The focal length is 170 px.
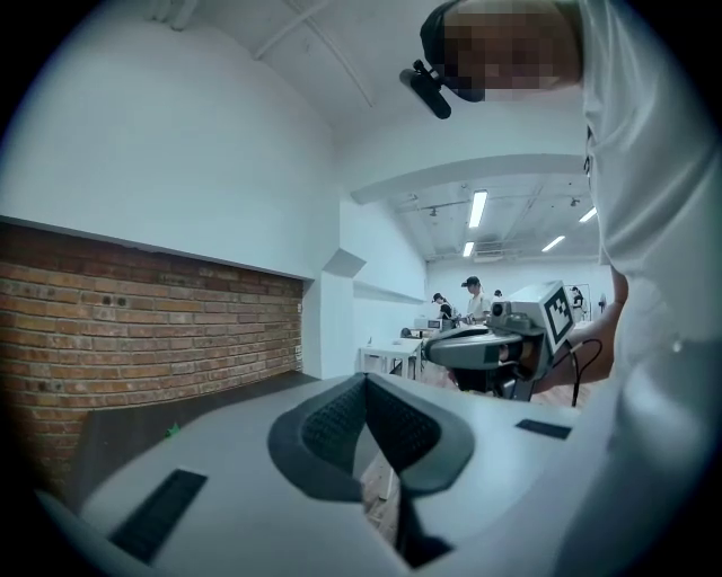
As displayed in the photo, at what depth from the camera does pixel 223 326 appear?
0.75 meters

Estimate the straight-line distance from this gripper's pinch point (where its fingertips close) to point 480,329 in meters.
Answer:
0.18

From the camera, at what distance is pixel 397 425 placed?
7.2 cm

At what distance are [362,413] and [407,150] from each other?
59.82 inches

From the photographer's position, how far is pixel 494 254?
4.48m

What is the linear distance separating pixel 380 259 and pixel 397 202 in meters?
1.28

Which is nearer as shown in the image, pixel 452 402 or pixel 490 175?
pixel 452 402

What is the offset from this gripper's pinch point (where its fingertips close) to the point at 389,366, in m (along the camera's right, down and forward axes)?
(0.450, 1.222, 2.504)

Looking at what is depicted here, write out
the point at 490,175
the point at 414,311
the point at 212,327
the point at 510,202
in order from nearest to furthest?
the point at 212,327 → the point at 490,175 → the point at 510,202 → the point at 414,311

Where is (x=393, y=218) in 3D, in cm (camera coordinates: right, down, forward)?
(56.9, -128.2, 292.1)

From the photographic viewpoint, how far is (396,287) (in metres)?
2.76

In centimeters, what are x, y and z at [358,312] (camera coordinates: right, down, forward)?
(-4.1, 28.1, 197.2)

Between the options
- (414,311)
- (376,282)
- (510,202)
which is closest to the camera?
(376,282)

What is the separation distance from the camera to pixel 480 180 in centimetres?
213.1

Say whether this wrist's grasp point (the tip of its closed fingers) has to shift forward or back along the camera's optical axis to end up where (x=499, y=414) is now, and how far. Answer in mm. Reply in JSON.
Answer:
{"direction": "back", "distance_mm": 64}

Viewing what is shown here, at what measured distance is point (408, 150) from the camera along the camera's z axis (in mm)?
1050

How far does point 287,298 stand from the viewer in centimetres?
113.4

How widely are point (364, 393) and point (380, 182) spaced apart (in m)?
1.38

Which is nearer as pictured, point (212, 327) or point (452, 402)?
point (452, 402)

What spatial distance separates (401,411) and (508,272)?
245.17 inches

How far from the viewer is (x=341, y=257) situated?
120.9 centimetres

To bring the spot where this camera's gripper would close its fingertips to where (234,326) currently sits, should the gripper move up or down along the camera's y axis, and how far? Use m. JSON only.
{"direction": "down", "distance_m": 0.152}

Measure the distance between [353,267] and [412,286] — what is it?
102.40 inches

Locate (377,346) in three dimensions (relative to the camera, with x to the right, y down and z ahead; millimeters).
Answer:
(186, 686, 1952)

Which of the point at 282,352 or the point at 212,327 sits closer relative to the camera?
the point at 212,327

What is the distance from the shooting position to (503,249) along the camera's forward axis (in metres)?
4.31

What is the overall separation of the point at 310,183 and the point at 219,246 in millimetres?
872
